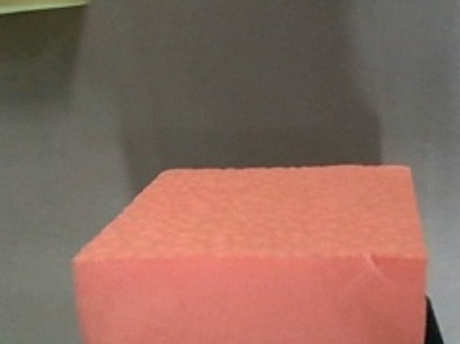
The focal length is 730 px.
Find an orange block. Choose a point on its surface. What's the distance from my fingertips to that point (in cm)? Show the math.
Where the fingertips would meet: at (272, 329), depth ≈ 16.4 cm
Orange block: at (250, 297), depth ≈ 11.6 cm
Forward = object depth - fingertip depth = 11.6 - 16.4 = -4.8 cm
Right of the fingertips ≈ 0.0 cm
Down from the fingertips ≈ -2.2 cm
Distance = sqrt(forward^2 + right^2 + down^2) = sqrt((-4.8)^2 + 0.0^2 + (-2.2)^2) = 5.3 cm
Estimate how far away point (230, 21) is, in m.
0.20
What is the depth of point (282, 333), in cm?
11.7
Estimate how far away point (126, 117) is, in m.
0.21
